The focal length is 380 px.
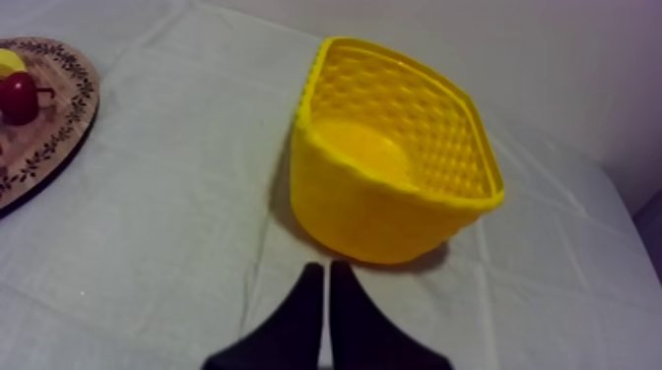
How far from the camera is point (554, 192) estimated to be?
525 mm

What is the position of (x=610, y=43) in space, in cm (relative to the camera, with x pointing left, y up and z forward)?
(-48.2, 25.6, 52.8)

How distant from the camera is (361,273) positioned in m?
0.323

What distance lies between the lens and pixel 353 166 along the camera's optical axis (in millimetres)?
240

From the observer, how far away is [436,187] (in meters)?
0.388

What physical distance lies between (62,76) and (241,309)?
1.066 ft

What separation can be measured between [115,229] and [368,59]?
299mm

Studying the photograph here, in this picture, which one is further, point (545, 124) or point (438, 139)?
point (545, 124)

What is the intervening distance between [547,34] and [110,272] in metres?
0.676

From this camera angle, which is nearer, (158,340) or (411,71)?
(158,340)

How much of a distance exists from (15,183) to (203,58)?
0.287 metres

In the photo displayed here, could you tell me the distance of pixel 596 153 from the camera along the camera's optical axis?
676 mm

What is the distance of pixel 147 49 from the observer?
429 mm

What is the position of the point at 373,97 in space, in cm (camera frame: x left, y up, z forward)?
(-3.7, 10.1, 42.9)

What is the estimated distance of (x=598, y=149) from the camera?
0.670 metres

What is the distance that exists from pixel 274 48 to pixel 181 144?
0.790 feet

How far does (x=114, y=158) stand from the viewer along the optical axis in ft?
1.011

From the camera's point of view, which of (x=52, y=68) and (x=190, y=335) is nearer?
(x=190, y=335)

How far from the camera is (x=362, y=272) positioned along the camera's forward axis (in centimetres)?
32.3

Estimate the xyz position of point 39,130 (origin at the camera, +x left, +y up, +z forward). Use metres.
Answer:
(0.285, 0.053, 0.277)

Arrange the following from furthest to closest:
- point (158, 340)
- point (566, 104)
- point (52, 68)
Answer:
1. point (566, 104)
2. point (52, 68)
3. point (158, 340)

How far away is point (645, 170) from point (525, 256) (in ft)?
1.938

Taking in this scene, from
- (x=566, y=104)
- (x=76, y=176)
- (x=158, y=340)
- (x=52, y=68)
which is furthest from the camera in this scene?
(x=566, y=104)
